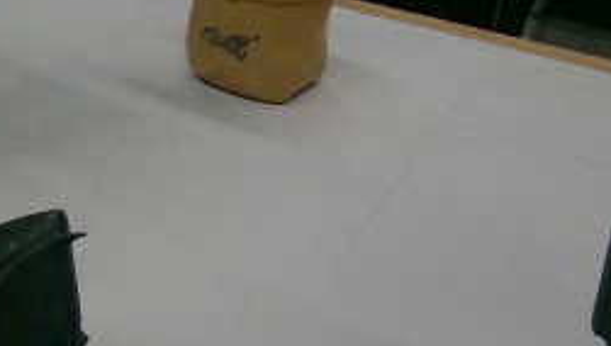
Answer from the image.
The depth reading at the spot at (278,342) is 0.170 m.
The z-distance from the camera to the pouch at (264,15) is 0.285 m.
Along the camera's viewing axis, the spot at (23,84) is 0.308 m out.
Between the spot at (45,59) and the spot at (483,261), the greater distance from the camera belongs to the spot at (45,59).
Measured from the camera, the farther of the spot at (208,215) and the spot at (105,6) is the spot at (105,6).
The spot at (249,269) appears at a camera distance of 0.198 m.
